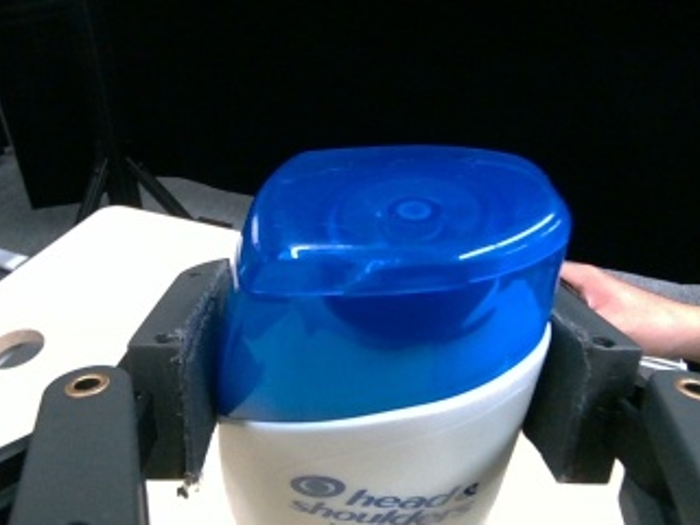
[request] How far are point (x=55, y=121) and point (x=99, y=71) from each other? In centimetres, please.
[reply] Roughly 22.8 cm.
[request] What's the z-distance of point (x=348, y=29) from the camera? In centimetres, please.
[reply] 95.5 cm or so.
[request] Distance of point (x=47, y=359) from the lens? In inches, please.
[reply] It's about 15.5 in away.
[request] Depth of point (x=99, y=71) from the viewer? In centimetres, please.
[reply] I'd estimate 126.8 cm.
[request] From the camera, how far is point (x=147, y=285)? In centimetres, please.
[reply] I'd estimate 48.3 cm.
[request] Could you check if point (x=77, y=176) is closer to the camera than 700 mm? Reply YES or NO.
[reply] NO
